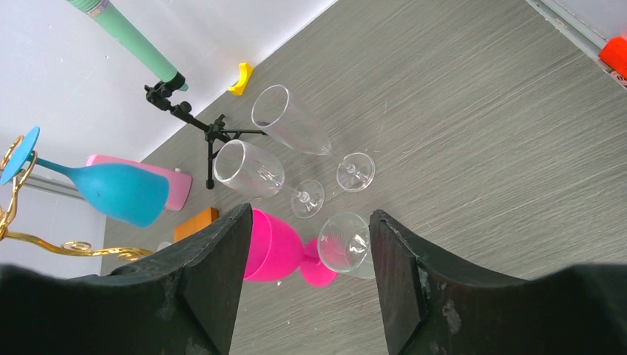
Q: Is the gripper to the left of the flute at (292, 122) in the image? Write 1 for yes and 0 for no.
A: 0
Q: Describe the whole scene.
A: Several stemmed glasses, some clear and some brightly coloured, are on or above a grey wood-look floor beside a white surface. A black stand holds a green tube, and a gold-coloured metal rack is at the left. Two black gripper fingers reach in from the bottom of the picture.
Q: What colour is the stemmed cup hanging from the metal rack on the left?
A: Blue, or teal
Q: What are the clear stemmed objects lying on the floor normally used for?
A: They are normally used for drinking wine or other drinks.
